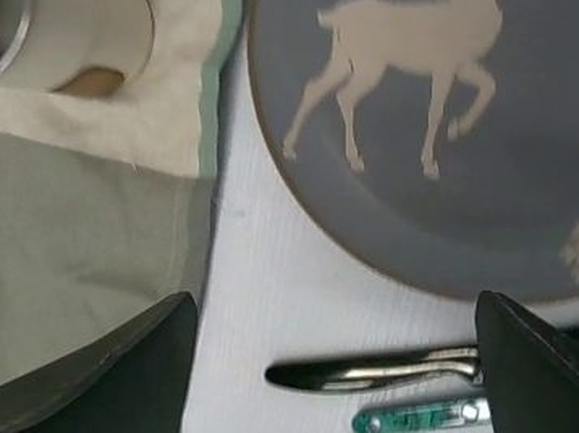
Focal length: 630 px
Operator: Given the grey plate near column 540, row 54, is the cup left or right of it in the image?
Robot: left
Operator: After the gripper moves 0.3 m in its pointing direction, are the fingertips short of the point level with the grey plate near column 540, row 54? Yes or no?
Robot: no
